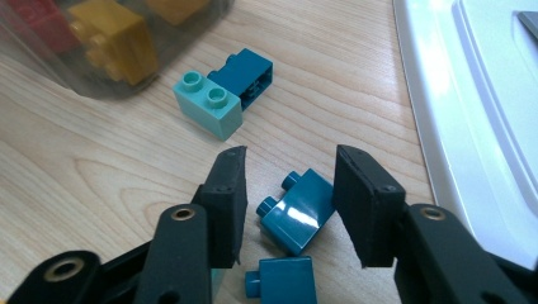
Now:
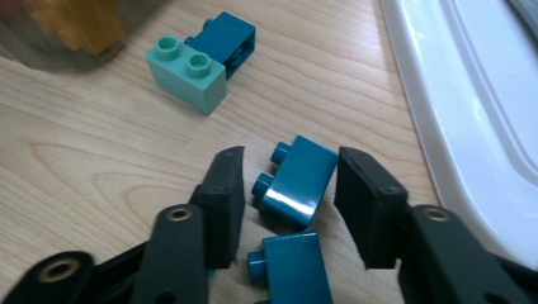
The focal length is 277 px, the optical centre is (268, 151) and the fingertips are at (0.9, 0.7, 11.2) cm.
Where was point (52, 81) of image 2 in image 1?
[96, 106]
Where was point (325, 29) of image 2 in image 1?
[341, 63]
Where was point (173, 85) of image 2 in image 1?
[194, 113]
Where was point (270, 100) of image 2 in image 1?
[283, 129]
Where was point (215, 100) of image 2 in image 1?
[231, 128]
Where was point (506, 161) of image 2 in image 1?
[515, 187]
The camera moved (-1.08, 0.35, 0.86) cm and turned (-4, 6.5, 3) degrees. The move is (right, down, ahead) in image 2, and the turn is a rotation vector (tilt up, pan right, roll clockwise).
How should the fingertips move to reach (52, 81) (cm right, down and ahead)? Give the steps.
Same point in image 1: (96, 106)
Lens distortion: small
With the camera's turn undone = (96, 106) rotated by (4, -6.5, -3) degrees = (43, 92)
Shift in y = 92 - 81 = 11 px
Pixels from centre = 92 - 151 = -59 px
Depth = (focal length × move down - pixels from centre × move ahead) / shift = (277 × 0.35 - (-59) × 0.86) / 11 = (96.95 - (-50.74)) / 11 = 147.69 / 11 = 13.4 cm
Right of the camera = (x - centre x) × depth / focal length = (52 - 268) × 13.4 / 277 = -10.4 cm
Down from the camera = (y - centre y) × depth / focal length = (81 - 151) × 13.4 / 277 = -3.4 cm
Offset = (right, down, depth) - fingertips = (-10.4, -3.4, 13.4) - (0.9, 0.7, 11.2) = (-11.3, -4.1, 2.2) cm
If I closed now, would that point be between the fingertips? no
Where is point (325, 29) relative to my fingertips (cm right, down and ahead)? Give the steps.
Same point in image 1: (341, 63)
Lens distortion: small
With the camera's turn undone = (341, 63) rotated by (4, -6.5, -3) degrees = (304, 40)
Shift in x = 304 - 325 = -21 px
Pixels from centre = 304 - 268 = 36 px
Depth = (focal length × move right - pixels from centre × move ahead) / shift = (277 × (-1.08) - 36 × 0.86) / (-21) = (-299.16 - 30.96) / (-21) = -330.12 / (-21) = 15.7 cm
Right of the camera = (x - centre x) × depth / focal length = (325 - 268) × 15.7 / 277 = 3.2 cm
Down from the camera = (y - centre y) × depth / focal length = (29 - 151) × 15.7 / 277 = -6.9 cm
Offset = (right, down, depth) - fingertips = (3.2, -6.9, 15.7) - (0.9, 0.7, 11.2) = (2.3, -7.6, 4.5) cm
If I closed now, would that point be between the fingertips? no
